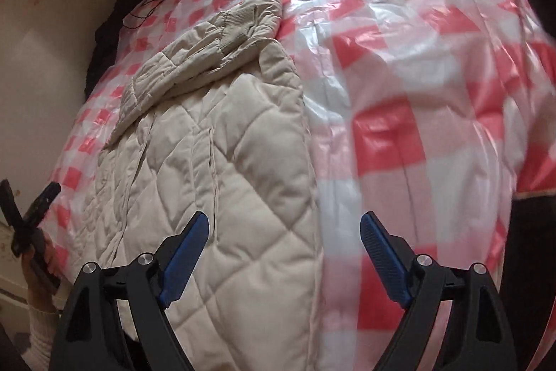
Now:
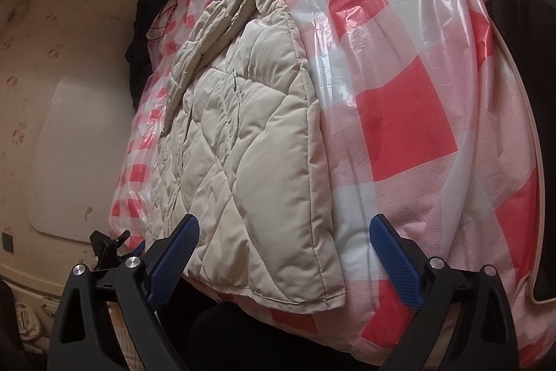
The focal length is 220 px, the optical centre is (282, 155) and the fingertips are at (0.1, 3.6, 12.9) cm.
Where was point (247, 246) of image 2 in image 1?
[232, 368]
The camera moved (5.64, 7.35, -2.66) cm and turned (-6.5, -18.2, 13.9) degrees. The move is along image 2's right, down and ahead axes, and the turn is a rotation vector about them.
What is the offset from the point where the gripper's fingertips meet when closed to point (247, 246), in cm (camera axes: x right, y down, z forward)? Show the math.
Same point in image 1: (232, 368)
Lens distortion: large, but it mostly cancels out here
Without the rotation = (232, 368) rotated by (6.5, 18.2, -13.9) degrees = (349, 324)
Disparity in x = 349 - 247 = 102 px
Pixels from centre = 349 - 282 = 67 px
Depth = (focal length * move right - pixels from centre * move ahead) / disparity = (220 * 5.64 - 67 * (-2.66)) / 102 = (1240.8 - (-178.22)) / 102 = 1419.02 / 102 = 13.9 cm
Right of the camera ~ -2.4 cm
Down from the camera ~ 6.2 cm
Offset = (right, down, depth) - fingertips = (-2.4, 6.2, 13.9) - (0.1, 3.6, 12.9) = (-2.5, 2.6, 1.0) cm
Is that point where the fingertips would close? no
